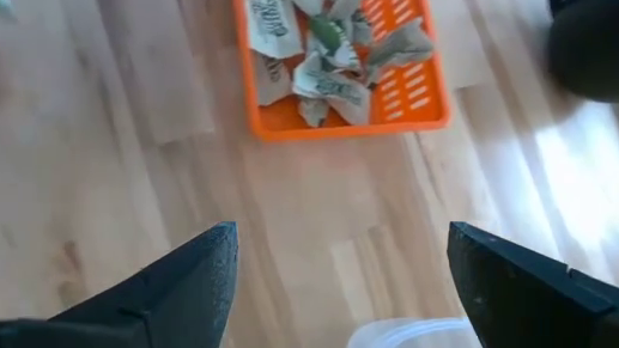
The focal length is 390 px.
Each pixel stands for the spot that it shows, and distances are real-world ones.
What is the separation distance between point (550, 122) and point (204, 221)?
0.282 meters

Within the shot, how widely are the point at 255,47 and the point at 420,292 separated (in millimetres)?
185

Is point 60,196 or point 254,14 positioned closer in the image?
point 60,196

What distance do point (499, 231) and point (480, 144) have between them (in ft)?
0.214

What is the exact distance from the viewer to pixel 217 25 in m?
0.245

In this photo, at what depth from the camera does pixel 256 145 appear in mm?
238

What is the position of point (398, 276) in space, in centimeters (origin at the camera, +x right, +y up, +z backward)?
(5.7, -6.6, -25.0)

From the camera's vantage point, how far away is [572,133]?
32.1cm

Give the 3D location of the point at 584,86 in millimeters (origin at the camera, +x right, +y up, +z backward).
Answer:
(215, 68, -301)

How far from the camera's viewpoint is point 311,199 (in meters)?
0.243

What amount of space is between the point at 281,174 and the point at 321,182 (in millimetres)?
26

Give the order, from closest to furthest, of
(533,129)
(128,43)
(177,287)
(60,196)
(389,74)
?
(177,287)
(60,196)
(128,43)
(389,74)
(533,129)

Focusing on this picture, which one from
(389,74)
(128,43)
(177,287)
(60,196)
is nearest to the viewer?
(177,287)

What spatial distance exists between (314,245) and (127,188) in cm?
11.2

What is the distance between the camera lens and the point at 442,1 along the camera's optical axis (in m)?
0.305

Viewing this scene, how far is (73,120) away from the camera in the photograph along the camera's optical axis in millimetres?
210

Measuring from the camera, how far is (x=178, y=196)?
0.220m

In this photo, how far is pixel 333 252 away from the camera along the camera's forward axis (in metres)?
0.240

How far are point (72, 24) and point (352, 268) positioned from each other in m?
0.219

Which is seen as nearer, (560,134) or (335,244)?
(335,244)

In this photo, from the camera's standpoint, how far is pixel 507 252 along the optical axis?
0.271 ft

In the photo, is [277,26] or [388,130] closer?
[388,130]

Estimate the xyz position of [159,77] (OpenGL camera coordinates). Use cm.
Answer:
(-8.9, 5.7, -22.8)
